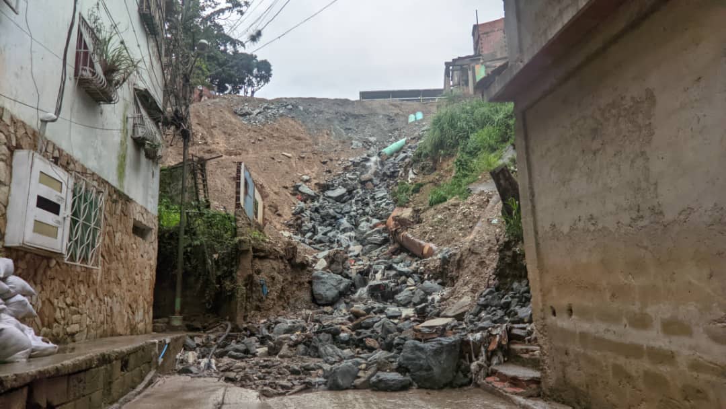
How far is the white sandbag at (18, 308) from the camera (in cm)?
367.0
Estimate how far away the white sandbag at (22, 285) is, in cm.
376.4
